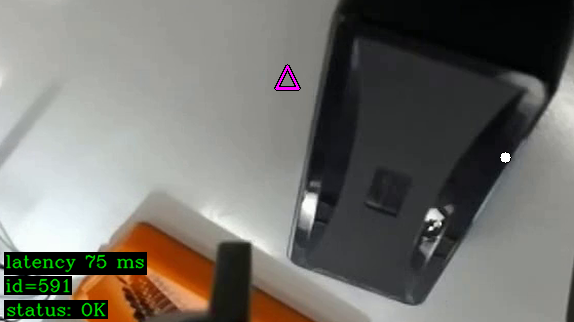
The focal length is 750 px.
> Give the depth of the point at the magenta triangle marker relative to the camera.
I'd estimate 21.8 cm.
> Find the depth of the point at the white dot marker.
Close to 17.1 cm.
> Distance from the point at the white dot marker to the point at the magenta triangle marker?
Just about 7.2 cm.
